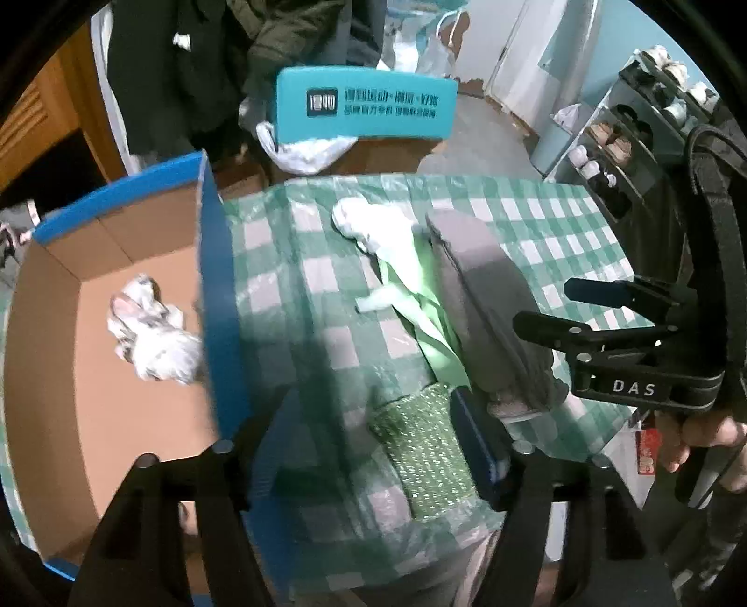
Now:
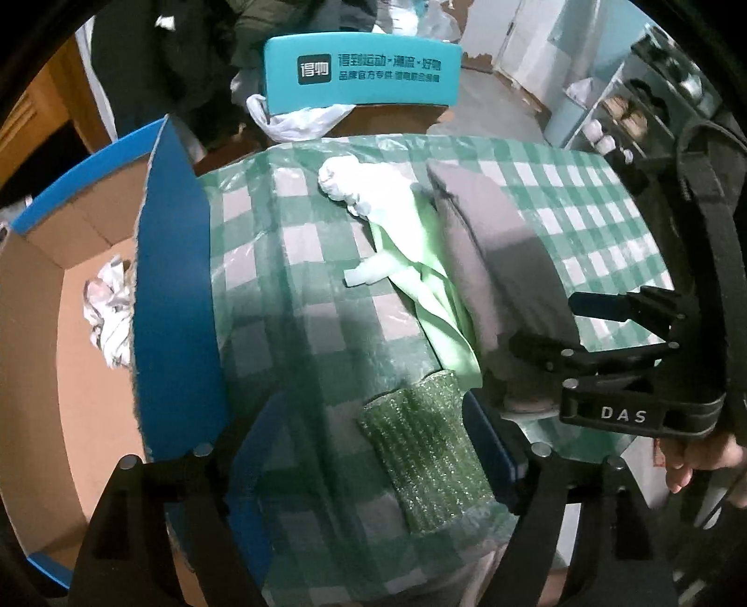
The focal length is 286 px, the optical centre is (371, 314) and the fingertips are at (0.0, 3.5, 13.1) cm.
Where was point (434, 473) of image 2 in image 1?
[433, 466]
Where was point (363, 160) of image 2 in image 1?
[371, 200]
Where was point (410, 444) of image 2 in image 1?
[413, 443]
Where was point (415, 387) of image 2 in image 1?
[415, 396]
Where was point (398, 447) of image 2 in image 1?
[404, 445]
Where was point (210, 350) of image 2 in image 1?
[237, 366]
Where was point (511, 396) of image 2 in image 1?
[493, 404]
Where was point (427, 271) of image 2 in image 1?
[424, 301]
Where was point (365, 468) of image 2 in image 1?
[376, 464]
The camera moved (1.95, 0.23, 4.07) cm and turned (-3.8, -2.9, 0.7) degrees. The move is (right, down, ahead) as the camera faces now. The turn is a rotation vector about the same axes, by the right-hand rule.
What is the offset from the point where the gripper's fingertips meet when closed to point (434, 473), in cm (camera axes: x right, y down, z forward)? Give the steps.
In image 1: (433, 466)
Lens distortion: large, but it mostly cancels out here
Corrected for the turn = (433, 466) rotated by (3.8, 2.9, -0.7) degrees = (448, 443)
Parallax in y = 443 - 473 = -30 px
Pixels from centre = 443 - 314 = 129 px
Depth = (focal length × move down - pixels from centre × move ahead) / parallax = (286 × 0.23 - 129 × 4.07) / (-30) = (65.78 - 525.03) / (-30) = -459.25 / (-30) = 15.3 cm
Right of the camera ≈ 3.8 cm
Down from the camera ≈ 9.7 cm
Offset = (right, down, depth) - fingertips = (3.8, 9.7, 15.3) - (0.0, 3.5, 13.1) = (3.8, 6.2, 2.2) cm
Between the fingers? no
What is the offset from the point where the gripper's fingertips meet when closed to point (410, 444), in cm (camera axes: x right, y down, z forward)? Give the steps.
In image 1: (413, 443)
Lens distortion: small
Corrected for the turn = (413, 443) rotated by (3.8, 2.9, -0.7) degrees = (428, 421)
Parallax in y = 421 - 444 = -23 px
Pixels from centre = 421 - 314 = 107 px
Depth = (focal length × move down - pixels from centre × move ahead) / parallax = (286 × 0.23 - 107 × 4.07) / (-23) = (65.78 - 435.49) / (-23) = -369.71 / (-23) = 16.1 cm
Right of the camera ≈ 2.4 cm
Down from the camera ≈ 7.9 cm
Offset = (right, down, depth) - fingertips = (2.4, 7.9, 16.1) - (0.0, 3.5, 13.1) = (2.4, 4.4, 3.0) cm
Between the fingers? no
